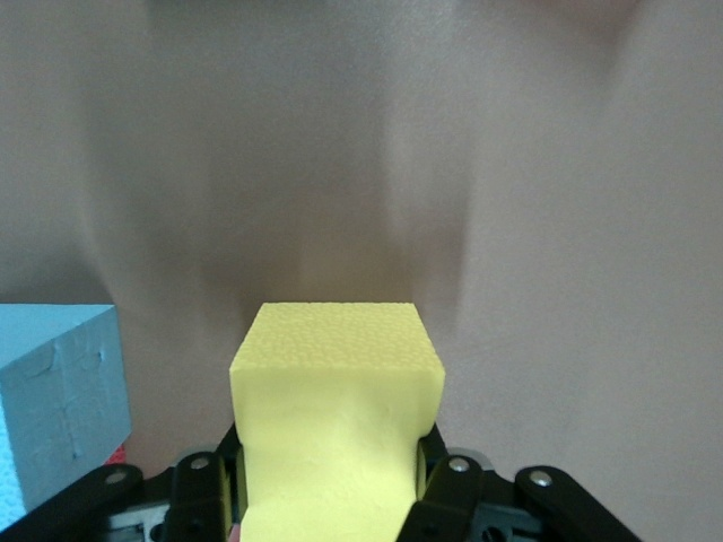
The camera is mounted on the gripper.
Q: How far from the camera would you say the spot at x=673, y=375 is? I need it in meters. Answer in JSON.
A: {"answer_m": 0.187}
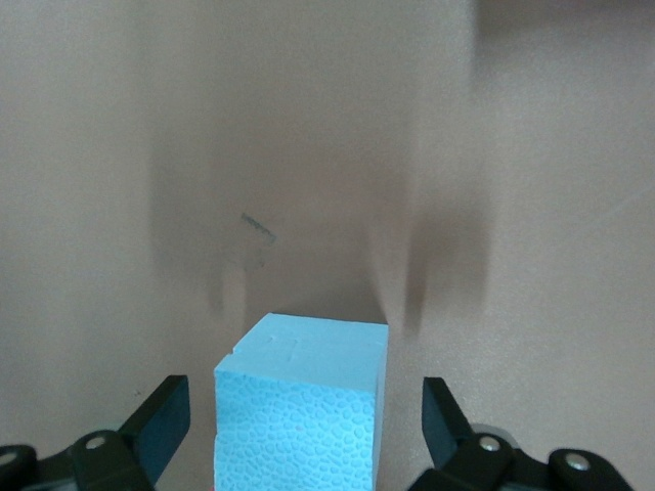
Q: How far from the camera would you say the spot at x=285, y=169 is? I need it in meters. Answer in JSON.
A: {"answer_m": 0.181}
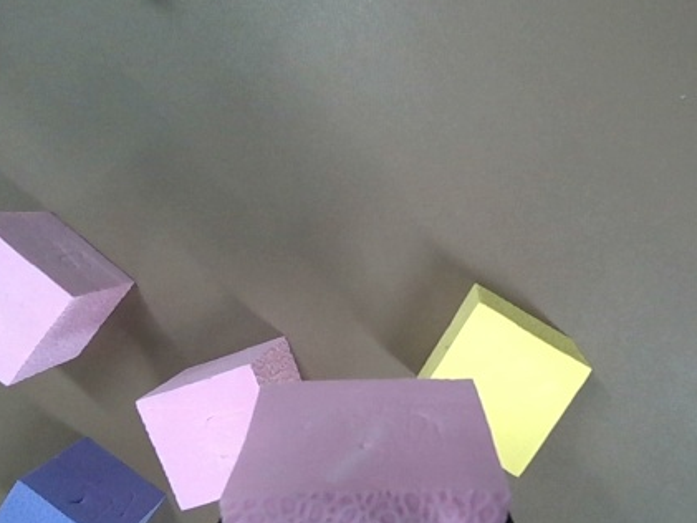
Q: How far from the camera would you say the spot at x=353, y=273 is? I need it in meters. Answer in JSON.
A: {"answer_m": 0.354}
